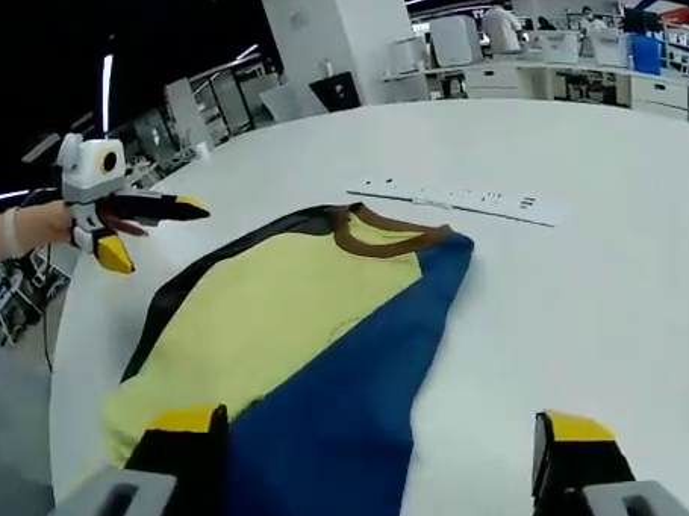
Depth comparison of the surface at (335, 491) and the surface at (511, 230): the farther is the surface at (511, 230).
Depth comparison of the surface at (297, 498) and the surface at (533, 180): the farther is the surface at (533, 180).
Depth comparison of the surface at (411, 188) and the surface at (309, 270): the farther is the surface at (411, 188).
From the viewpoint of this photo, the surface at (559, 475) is 54 mm away.
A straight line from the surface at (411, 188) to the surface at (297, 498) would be 373 mm long.
